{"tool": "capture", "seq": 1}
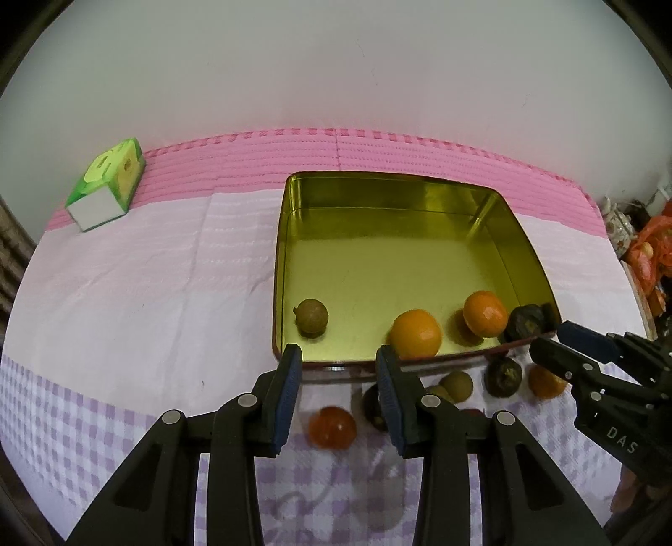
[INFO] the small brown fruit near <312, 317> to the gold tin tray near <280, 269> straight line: 4.2 cm.
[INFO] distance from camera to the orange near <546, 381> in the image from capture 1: 16.0 cm.
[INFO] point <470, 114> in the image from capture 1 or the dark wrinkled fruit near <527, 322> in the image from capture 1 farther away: Point <470, 114> in the image from capture 1.
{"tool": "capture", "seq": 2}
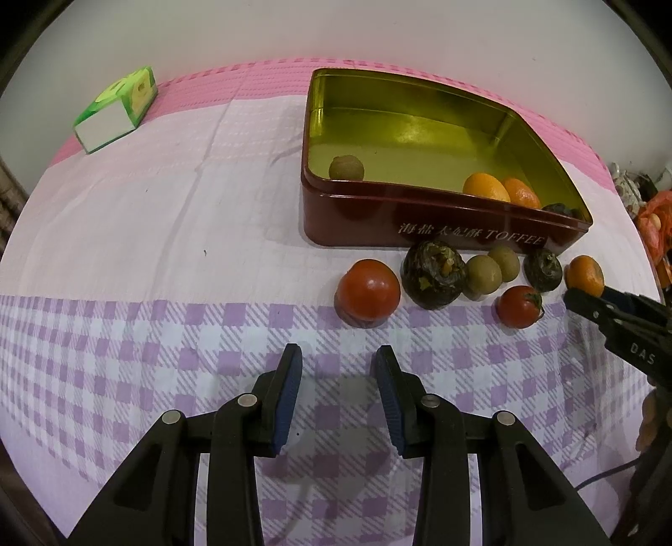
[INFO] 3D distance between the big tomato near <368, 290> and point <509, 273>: 9.9 cm.
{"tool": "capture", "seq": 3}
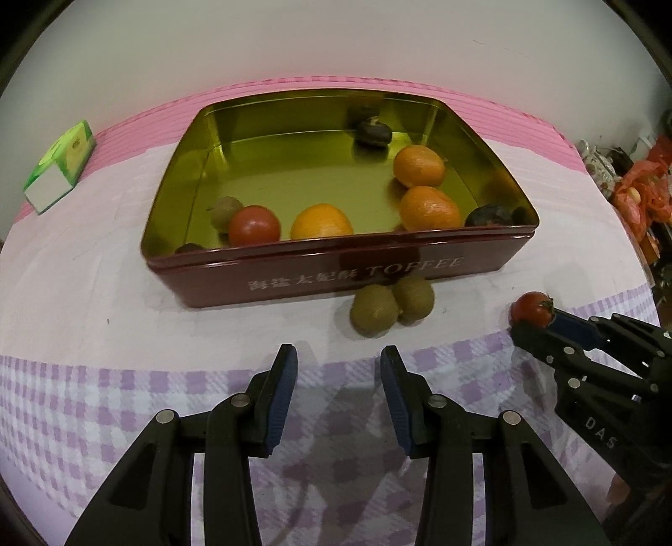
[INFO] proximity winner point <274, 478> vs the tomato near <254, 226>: Point <274, 478>.
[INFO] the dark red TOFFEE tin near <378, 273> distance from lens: 13.9 cm.
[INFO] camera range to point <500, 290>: 15.9 cm.
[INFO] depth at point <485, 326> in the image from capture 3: 14.7 cm.
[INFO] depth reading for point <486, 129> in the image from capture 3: 28.4 cm.
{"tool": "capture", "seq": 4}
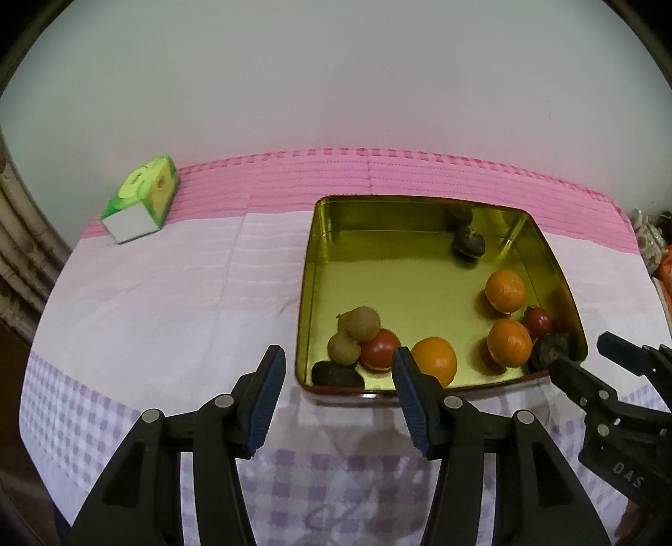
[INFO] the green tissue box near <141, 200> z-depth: 26.3 cm.
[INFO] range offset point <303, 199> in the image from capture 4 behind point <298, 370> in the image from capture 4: 16.5 cm.
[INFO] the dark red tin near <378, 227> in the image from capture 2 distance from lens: 14.2 cm.
